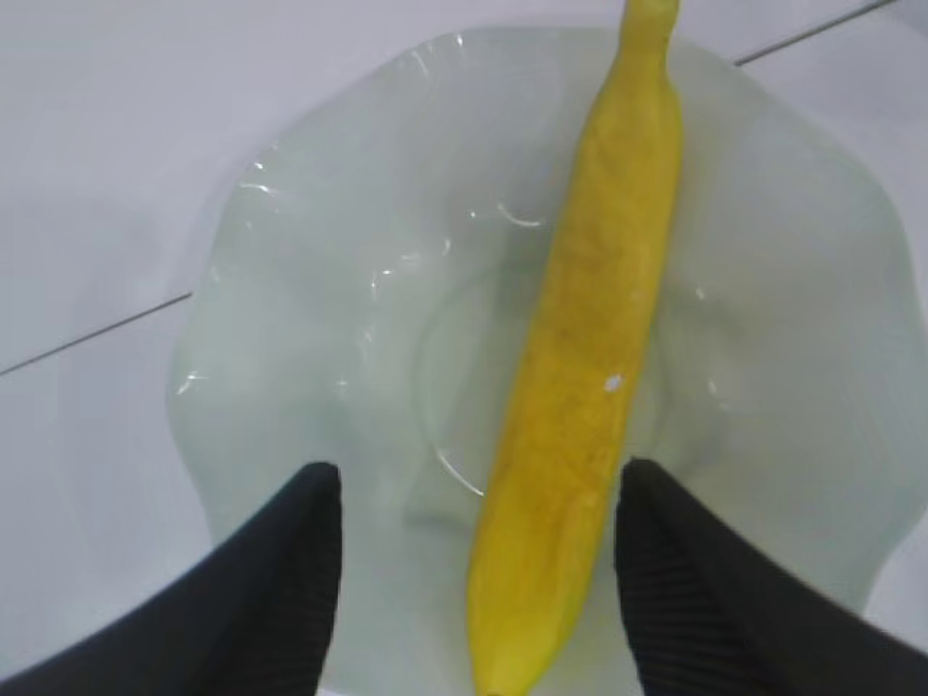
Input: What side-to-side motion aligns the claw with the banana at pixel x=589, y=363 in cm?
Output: right 3.4 cm
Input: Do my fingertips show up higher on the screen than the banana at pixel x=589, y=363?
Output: no
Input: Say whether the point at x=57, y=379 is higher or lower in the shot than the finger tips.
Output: higher
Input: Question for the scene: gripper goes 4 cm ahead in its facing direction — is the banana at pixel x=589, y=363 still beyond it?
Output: yes
